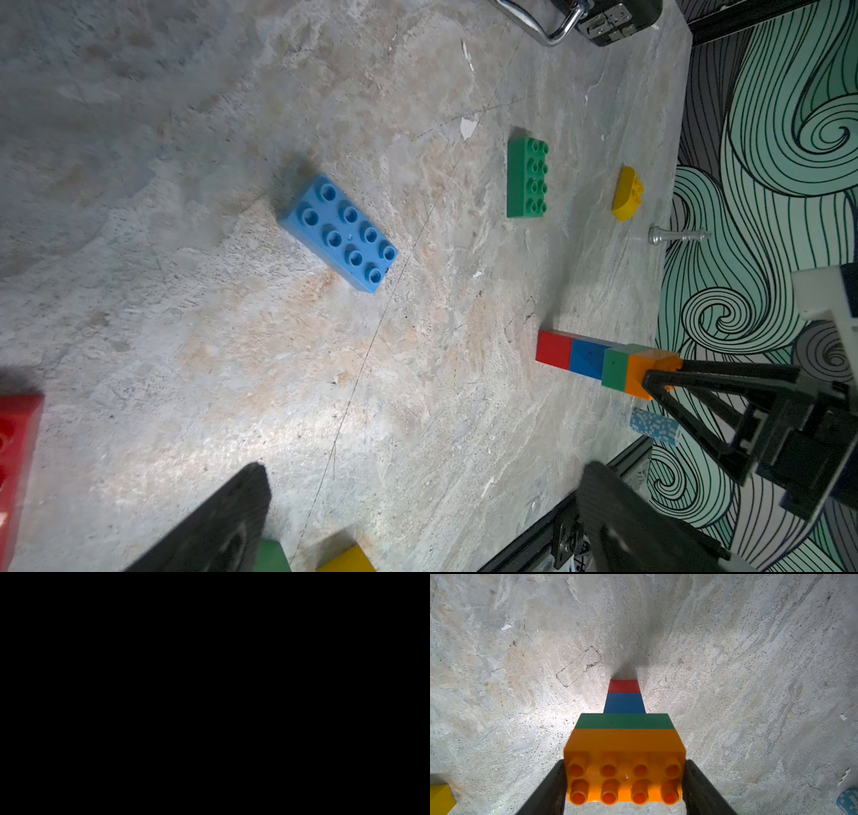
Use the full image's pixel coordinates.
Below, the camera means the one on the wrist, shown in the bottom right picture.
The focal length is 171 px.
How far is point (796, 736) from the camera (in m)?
0.227
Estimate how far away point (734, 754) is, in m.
0.230
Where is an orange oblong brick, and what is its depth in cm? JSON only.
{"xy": [624, 767], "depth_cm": 8.9}
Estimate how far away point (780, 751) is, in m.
0.232
